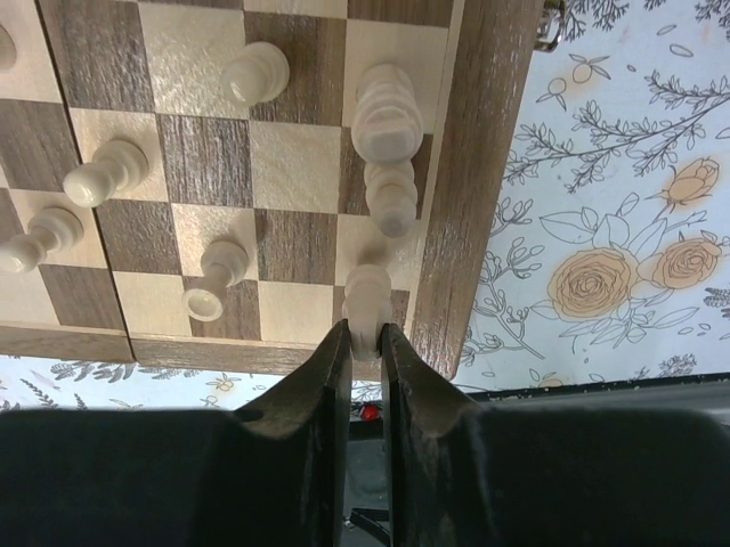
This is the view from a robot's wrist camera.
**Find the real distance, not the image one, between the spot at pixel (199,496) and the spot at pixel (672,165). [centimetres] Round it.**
Best guess: 20 centimeters.

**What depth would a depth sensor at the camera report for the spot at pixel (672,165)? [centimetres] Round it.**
Maybe 17 centimeters.

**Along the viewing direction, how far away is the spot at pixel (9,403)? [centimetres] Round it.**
25 centimeters, roughly.

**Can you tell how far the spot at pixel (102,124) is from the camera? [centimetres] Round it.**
Estimated at 14 centimeters.

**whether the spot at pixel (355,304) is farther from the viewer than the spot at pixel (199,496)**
yep

